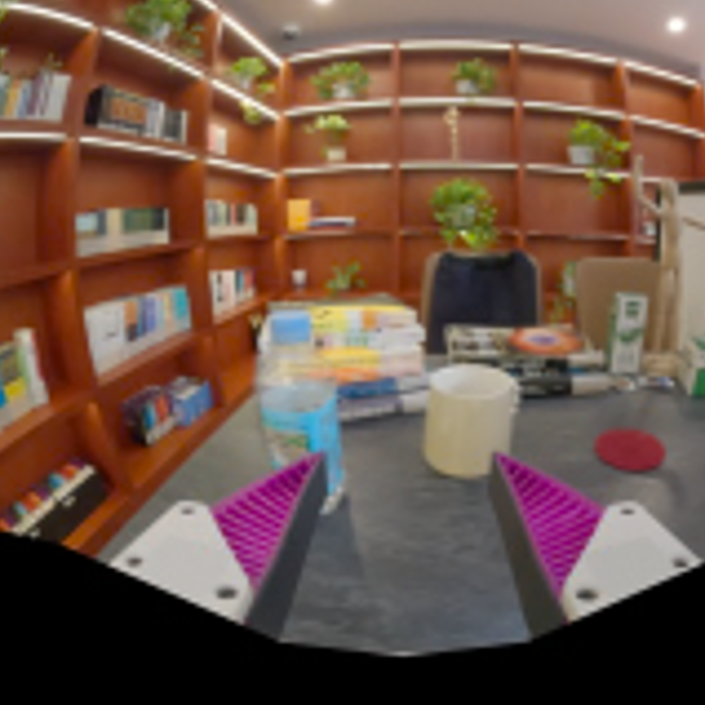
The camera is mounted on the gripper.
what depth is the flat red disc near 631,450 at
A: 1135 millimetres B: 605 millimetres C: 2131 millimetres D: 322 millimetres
D

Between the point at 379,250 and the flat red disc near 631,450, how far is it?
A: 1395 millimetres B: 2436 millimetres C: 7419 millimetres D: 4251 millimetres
B

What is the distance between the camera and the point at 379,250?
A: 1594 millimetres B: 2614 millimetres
B

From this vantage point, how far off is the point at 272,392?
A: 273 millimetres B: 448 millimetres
A

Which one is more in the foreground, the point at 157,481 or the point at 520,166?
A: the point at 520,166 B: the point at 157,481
B

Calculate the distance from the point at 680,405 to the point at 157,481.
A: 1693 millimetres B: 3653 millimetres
A

